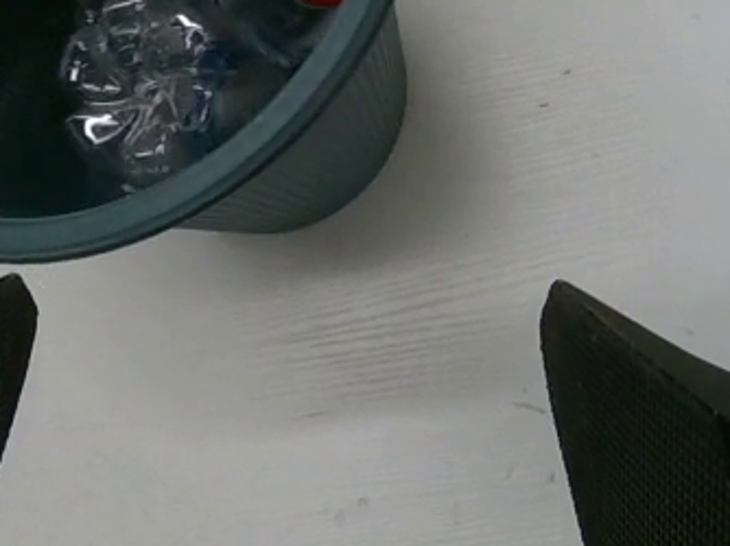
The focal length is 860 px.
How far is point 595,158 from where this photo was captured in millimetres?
459

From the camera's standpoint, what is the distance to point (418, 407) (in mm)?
469

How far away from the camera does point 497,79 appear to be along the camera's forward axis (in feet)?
1.543

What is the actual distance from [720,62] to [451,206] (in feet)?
0.524

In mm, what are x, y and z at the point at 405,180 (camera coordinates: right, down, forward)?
(22, -52, 476)

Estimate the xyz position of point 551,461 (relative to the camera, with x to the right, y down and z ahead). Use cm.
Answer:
(9.5, 9.6, 45.5)

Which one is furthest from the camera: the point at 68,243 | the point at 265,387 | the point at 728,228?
the point at 265,387

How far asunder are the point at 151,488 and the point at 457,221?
0.229m

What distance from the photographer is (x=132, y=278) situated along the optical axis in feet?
1.645

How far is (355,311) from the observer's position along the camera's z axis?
0.478m

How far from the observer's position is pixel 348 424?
0.475 metres

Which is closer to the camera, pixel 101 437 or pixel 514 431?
pixel 514 431

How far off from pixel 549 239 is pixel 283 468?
0.628 ft

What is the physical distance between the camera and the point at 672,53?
1.493ft

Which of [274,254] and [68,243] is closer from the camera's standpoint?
[68,243]

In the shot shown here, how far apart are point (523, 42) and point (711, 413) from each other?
408 millimetres

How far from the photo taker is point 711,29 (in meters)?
0.452

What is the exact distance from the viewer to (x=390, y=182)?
1.566ft

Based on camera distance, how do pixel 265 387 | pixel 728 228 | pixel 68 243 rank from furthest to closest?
pixel 265 387, pixel 728 228, pixel 68 243

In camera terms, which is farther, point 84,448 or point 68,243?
point 84,448

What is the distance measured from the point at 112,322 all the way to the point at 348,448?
157 mm

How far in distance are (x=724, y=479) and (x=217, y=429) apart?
0.425 meters

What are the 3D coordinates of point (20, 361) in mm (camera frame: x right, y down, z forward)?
(-58, 15, 142)
